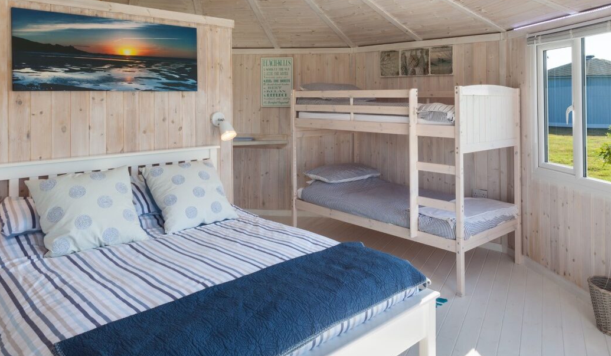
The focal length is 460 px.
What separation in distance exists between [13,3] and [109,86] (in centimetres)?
72

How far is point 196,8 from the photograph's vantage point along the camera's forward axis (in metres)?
4.35

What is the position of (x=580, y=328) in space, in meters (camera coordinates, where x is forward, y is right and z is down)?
(2.75, 1.69, 0.92)

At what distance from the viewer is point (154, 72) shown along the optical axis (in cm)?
342

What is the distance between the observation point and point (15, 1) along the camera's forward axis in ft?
9.39

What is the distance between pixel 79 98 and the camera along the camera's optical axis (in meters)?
3.15

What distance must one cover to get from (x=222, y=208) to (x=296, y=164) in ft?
6.45

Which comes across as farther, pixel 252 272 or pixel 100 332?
pixel 252 272

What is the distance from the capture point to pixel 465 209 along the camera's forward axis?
3.57 meters

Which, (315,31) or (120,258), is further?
(315,31)

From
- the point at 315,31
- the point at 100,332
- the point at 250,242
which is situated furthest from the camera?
the point at 315,31

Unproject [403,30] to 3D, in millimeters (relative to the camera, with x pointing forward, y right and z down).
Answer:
(4383, 980, -1474)

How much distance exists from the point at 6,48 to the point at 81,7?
521mm

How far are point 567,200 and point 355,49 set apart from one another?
113 inches

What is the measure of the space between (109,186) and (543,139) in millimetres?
3216

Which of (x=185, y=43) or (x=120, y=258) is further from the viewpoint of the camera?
(x=185, y=43)

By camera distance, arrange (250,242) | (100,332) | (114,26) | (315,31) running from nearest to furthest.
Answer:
1. (100,332)
2. (250,242)
3. (114,26)
4. (315,31)

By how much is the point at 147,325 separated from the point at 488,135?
2.75m

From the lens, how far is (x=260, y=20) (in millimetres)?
4711

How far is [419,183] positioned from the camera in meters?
4.77

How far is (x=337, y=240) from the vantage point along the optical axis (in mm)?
4679

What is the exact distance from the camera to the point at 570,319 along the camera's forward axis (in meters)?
2.86

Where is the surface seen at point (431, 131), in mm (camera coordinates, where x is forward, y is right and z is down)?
(3421, 970, -362)
